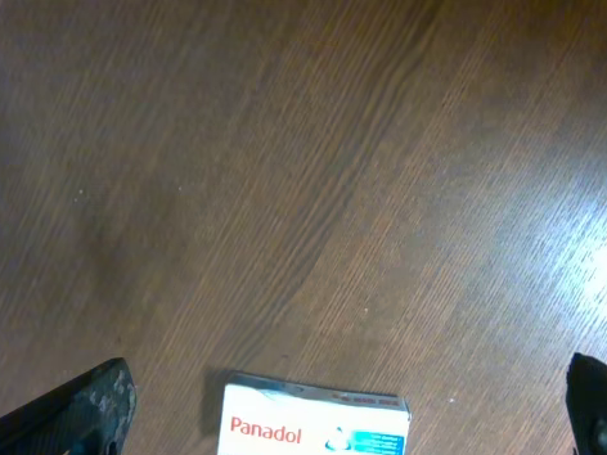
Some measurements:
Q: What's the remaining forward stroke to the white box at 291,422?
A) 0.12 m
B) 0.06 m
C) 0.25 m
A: A
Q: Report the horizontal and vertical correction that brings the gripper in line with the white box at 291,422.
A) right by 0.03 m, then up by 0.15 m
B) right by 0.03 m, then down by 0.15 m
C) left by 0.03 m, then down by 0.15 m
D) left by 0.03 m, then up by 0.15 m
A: C
